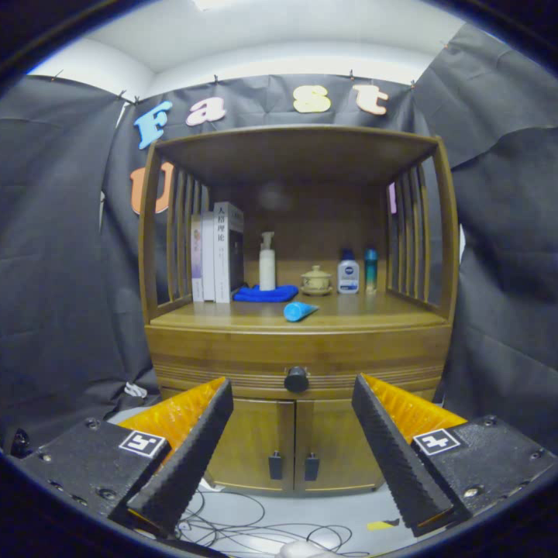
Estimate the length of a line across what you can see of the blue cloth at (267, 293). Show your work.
Actual span ≈ 15.3 cm
Edge pixels: (235, 293), (297, 293)
Span in pixels = 297 - 235 = 62 px
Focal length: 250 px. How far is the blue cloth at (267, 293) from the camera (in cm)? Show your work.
Distance from the camera = focal length × actual span / span in pixels = 250 × 15.3 / 62 = 61.7 cm
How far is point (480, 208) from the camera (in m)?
0.73
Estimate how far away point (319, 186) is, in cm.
69.8
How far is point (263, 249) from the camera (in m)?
0.70
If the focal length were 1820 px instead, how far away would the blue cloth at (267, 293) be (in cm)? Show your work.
Distance from the camera = focal length × actual span / span in pixels = 1820 × 15.3 / 62 = 449.1 cm
